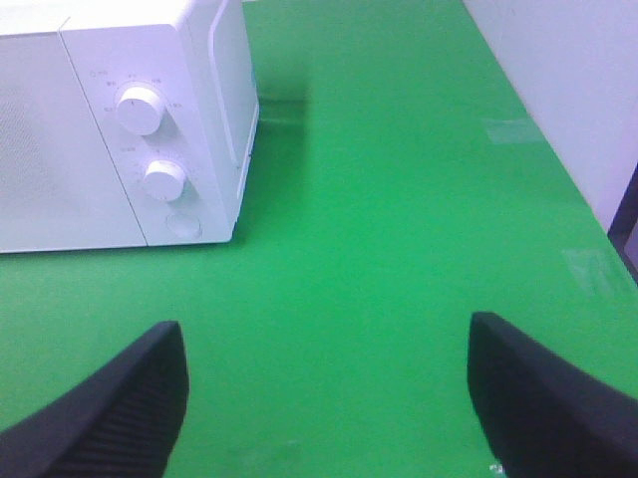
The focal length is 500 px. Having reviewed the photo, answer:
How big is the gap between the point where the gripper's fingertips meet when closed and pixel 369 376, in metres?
0.34

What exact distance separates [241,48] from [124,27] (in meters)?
0.24

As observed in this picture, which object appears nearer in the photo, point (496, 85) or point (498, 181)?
point (498, 181)

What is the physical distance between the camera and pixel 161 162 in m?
0.46

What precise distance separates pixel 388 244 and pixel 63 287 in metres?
0.34

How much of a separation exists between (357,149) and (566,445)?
0.62 meters

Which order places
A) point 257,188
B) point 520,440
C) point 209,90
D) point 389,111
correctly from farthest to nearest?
point 389,111, point 257,188, point 209,90, point 520,440

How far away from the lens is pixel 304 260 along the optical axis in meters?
0.54

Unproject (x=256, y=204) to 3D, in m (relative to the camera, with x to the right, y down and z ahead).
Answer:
(-0.076, -0.019, 0.606)

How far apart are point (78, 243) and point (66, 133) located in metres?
0.14

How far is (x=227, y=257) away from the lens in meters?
0.54

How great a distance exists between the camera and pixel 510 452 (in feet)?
0.33

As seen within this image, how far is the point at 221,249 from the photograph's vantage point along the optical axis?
55.1 cm

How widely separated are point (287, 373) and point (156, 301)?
0.516ft

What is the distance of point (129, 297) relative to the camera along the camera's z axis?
0.50 m

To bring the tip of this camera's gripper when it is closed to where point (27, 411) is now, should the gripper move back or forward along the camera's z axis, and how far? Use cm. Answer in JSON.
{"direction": "back", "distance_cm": 5.0}

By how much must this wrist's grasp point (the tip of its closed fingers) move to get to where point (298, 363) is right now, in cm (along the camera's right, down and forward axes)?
(-1.9, 9.7, 32.5)

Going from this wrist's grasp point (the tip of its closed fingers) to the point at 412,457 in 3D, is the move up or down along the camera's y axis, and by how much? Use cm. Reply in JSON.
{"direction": "down", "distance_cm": 15.0}

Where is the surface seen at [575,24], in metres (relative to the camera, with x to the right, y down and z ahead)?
(0.302, -0.231, 0.593)

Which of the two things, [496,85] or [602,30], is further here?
[496,85]

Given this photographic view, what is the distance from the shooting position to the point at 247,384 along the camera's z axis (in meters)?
0.43

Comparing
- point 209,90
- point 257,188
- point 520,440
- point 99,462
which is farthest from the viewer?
point 257,188

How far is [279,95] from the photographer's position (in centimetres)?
80.7

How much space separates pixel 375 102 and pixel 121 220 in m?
0.44

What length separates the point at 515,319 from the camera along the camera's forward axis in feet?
1.57

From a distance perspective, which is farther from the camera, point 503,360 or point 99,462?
point 503,360

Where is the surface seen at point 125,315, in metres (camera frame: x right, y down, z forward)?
(-0.188, 0.092, 0.486)
